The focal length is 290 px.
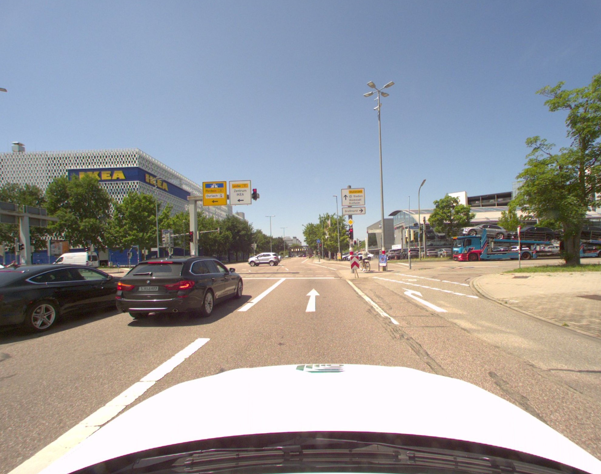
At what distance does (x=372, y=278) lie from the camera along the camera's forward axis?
16.7 meters

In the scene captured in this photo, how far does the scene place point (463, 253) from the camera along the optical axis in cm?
3115

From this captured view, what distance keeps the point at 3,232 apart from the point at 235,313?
74.4 meters

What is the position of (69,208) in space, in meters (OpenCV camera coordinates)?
(-46.49, -5.45, 62.43)

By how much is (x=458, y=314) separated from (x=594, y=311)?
3216 mm

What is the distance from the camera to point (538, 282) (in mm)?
12025

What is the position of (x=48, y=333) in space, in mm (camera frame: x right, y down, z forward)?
(-5032, 1929, 6071)

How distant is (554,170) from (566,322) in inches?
578

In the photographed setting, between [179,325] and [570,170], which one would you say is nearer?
[179,325]

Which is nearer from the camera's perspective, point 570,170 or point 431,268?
point 570,170

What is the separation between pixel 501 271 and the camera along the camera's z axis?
18776 millimetres

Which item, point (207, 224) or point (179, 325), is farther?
point (207, 224)

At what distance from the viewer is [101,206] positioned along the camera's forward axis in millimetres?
63064

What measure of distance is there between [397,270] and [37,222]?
33.5 meters

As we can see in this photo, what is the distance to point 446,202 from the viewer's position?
34591mm

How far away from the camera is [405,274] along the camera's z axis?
62.1ft

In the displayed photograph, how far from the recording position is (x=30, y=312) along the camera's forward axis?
239 inches

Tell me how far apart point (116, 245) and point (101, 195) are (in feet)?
35.5

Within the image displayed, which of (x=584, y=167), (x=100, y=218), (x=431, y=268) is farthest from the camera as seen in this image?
(x=100, y=218)

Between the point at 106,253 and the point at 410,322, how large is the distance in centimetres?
7741

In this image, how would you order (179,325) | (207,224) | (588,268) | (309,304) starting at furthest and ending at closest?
(207,224) → (588,268) → (309,304) → (179,325)

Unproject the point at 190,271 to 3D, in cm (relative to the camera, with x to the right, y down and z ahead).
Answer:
(-233, 75, 642)

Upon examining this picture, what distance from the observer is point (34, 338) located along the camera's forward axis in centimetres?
579
